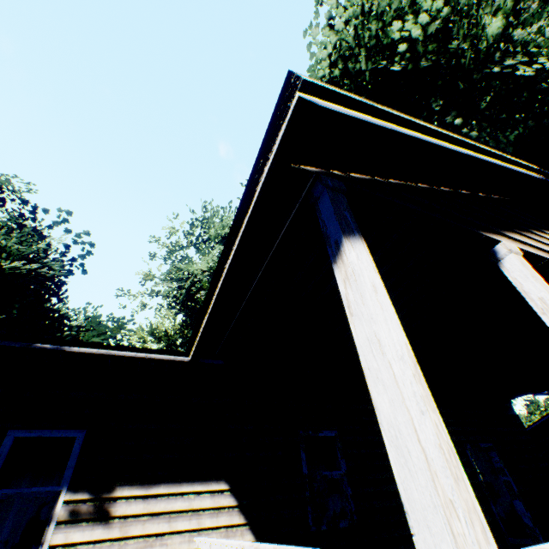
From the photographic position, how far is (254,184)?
2.40m

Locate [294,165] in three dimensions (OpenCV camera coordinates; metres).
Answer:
(0.17, -0.95, 2.38)

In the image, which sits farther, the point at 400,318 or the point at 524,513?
the point at 524,513

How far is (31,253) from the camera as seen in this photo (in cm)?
2833

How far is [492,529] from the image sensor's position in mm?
6203

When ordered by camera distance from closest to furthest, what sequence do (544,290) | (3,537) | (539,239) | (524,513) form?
1. (544,290)
2. (539,239)
3. (524,513)
4. (3,537)

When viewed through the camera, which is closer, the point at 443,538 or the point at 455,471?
the point at 443,538

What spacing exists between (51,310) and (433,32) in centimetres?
3659

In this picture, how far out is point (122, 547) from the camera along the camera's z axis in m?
3.93

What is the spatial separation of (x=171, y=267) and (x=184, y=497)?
1592 cm

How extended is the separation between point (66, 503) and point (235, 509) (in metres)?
2.55

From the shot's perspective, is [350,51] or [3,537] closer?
[350,51]

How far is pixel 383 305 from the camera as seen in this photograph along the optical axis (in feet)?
5.25

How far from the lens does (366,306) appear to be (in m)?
1.56

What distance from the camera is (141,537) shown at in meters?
4.07

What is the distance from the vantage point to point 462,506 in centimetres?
101

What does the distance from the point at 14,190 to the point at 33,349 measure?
39.7m

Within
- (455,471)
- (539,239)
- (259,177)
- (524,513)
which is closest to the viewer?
(455,471)

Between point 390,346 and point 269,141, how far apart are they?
171cm

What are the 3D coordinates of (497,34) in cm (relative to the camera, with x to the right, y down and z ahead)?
(495, -531, 608)

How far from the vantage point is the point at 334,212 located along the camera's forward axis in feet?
6.95

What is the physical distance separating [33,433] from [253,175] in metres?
5.31

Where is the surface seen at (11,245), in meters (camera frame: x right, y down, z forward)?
(-23.35, -2.55, 24.38)
